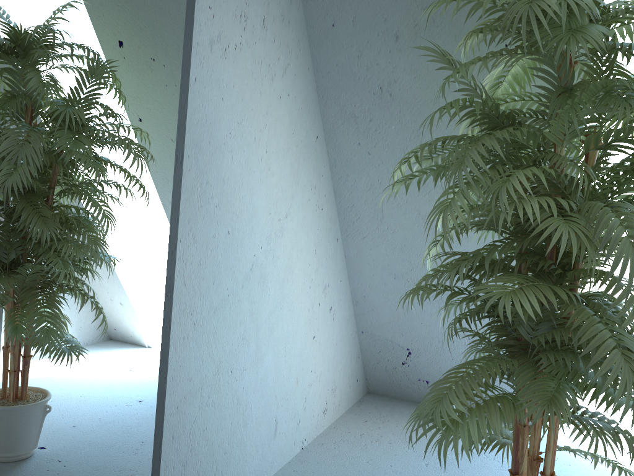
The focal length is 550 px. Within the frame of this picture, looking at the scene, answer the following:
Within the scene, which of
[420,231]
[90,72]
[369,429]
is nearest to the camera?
[90,72]

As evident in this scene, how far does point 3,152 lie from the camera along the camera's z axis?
112cm

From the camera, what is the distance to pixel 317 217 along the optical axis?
8.69 ft

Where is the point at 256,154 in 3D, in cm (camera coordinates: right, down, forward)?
(-23, -31, 204)

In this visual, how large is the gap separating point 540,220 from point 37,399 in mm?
1229

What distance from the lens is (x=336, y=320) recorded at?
304cm

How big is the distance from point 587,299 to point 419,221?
1.37 m

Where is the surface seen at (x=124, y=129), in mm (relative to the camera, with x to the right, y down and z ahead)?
(-501, -281, 1426)

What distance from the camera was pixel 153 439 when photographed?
65.2 inches

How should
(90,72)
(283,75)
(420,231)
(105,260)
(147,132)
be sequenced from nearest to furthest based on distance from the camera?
(90,72) < (105,260) < (147,132) < (283,75) < (420,231)

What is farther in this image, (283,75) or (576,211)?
(283,75)

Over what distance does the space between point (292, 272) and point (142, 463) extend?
3.45ft

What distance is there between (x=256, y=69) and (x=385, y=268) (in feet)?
4.65

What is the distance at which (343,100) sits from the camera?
8.15 ft

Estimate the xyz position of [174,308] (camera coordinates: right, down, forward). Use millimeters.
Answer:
(-432, 214, 1669)

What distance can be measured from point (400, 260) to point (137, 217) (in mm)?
1725

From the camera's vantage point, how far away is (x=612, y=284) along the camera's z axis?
4.40 ft

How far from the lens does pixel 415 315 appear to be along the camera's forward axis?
315cm

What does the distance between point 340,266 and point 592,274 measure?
5.69 ft

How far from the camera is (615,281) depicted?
1.35 metres

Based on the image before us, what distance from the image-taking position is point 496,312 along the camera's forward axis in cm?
157

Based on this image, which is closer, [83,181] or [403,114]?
[83,181]

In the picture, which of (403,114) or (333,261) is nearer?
(403,114)
